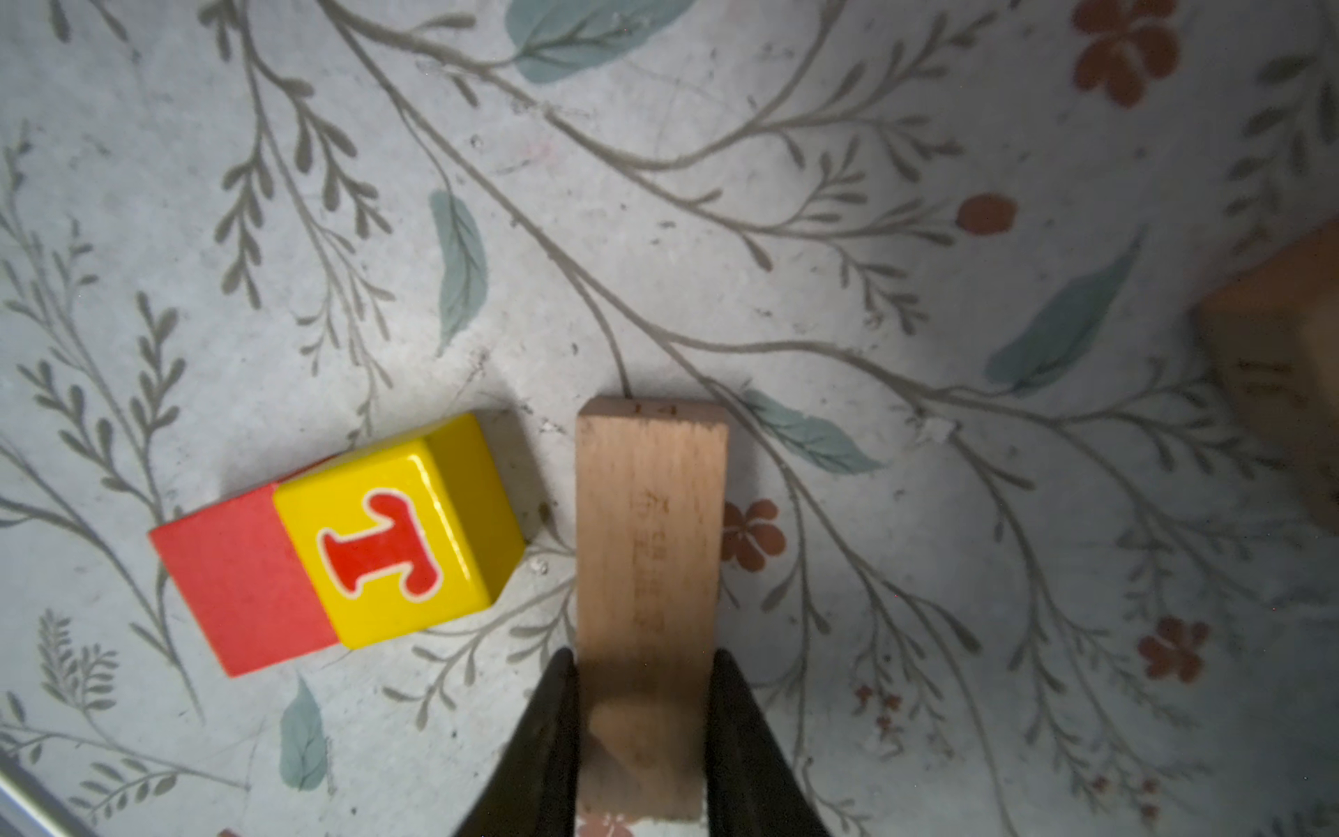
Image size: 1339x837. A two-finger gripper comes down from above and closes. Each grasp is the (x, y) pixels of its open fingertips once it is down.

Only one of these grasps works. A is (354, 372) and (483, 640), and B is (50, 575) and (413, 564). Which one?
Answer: A

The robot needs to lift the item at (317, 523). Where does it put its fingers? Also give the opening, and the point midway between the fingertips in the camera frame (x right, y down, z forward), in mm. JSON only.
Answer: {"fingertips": [[296, 400], [415, 652]], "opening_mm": 53, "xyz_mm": [-56, 23, 93]}

